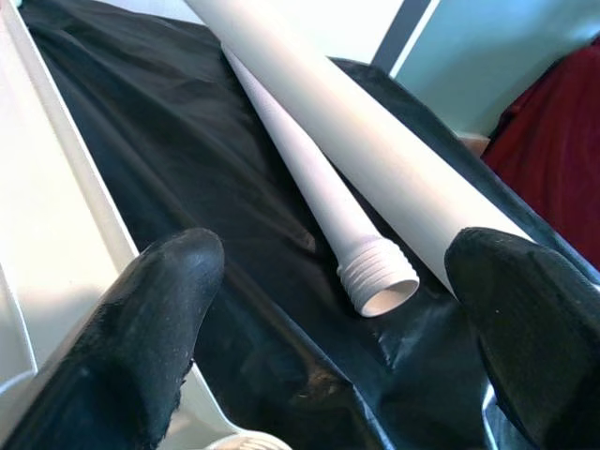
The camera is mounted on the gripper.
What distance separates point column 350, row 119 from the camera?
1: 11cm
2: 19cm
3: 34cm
2
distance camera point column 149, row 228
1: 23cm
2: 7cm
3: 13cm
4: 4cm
1
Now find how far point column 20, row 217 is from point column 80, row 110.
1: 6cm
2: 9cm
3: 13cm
3
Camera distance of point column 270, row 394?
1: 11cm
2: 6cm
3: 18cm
3
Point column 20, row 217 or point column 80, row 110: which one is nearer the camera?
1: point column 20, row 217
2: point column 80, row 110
1
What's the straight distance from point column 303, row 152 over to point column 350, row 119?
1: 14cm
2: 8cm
1
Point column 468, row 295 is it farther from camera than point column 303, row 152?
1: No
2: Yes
1
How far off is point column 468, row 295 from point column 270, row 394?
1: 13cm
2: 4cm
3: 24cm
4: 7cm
1
